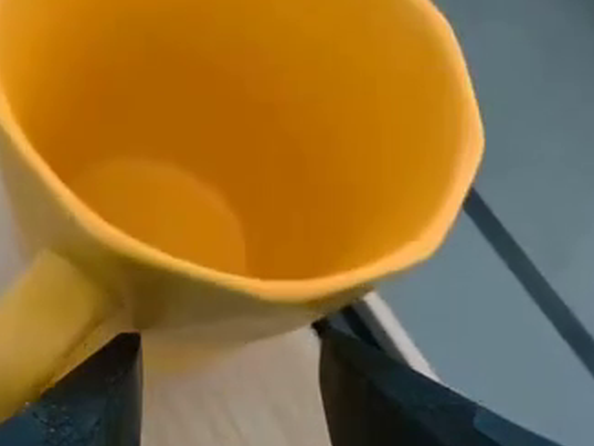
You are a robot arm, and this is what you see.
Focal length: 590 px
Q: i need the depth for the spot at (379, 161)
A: roughly 13.0 cm
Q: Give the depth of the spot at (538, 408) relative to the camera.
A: roughly 136.9 cm
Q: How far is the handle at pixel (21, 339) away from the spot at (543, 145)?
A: roughly 179.5 cm
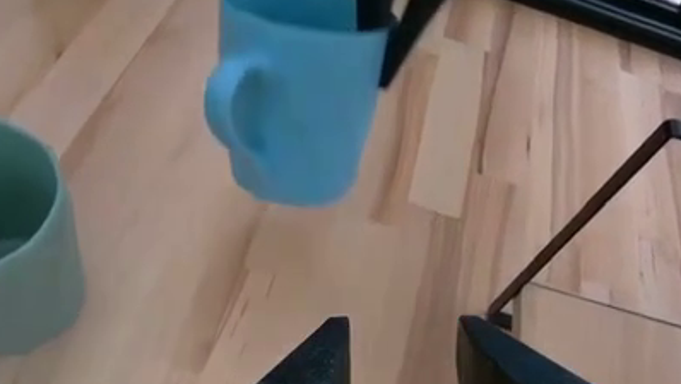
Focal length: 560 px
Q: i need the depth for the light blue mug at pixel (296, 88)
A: roughly 26.4 cm
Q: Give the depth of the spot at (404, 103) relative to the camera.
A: roughly 47.1 cm
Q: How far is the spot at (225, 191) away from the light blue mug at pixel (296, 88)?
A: roughly 13.9 cm
